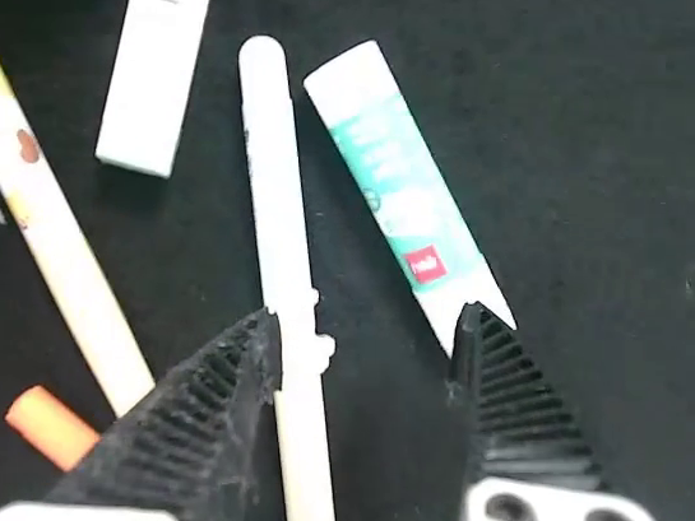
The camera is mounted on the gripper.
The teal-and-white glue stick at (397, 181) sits 149 mm from the camera.
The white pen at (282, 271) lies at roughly 143 mm from the camera.
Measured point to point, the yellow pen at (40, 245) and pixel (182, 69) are 52 mm apart.
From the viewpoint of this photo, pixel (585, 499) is 79 mm away.
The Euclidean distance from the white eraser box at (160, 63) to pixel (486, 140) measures 91 mm.
